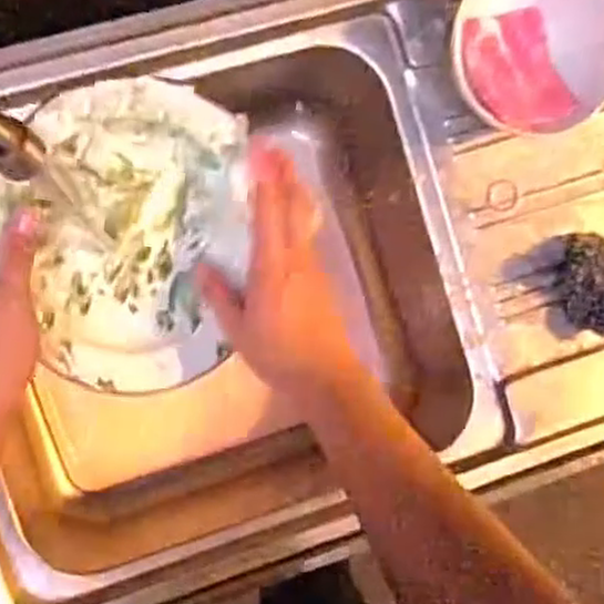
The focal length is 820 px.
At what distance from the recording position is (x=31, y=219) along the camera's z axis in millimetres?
515

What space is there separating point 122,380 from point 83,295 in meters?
0.068

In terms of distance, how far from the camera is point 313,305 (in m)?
0.603

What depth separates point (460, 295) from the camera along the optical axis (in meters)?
0.755

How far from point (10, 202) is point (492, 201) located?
17.14 inches

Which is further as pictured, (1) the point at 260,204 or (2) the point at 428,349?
(2) the point at 428,349

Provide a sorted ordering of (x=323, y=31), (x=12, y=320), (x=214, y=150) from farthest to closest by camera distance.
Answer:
(x=323, y=31), (x=214, y=150), (x=12, y=320)

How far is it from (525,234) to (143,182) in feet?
1.174

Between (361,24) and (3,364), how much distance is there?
44.1cm

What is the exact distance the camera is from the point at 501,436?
749mm

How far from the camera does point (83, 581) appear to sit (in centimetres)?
67.2

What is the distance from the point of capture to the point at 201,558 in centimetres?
69.2

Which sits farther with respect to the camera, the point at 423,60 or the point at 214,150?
the point at 423,60

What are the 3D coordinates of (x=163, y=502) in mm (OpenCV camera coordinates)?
(-142, 204, 814)

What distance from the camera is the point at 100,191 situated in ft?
1.880

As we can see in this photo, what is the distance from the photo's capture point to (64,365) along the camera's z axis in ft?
1.786

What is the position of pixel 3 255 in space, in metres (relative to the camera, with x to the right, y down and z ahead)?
(-0.188, -0.029, 0.509)

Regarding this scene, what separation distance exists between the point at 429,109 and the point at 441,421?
0.373 m

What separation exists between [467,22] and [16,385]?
0.485m

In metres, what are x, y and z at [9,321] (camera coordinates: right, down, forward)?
(-0.184, 0.013, 0.503)

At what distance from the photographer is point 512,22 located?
2.400ft

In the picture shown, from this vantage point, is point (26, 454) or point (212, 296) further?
point (26, 454)

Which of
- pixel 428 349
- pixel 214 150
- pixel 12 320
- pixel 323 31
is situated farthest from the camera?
pixel 428 349
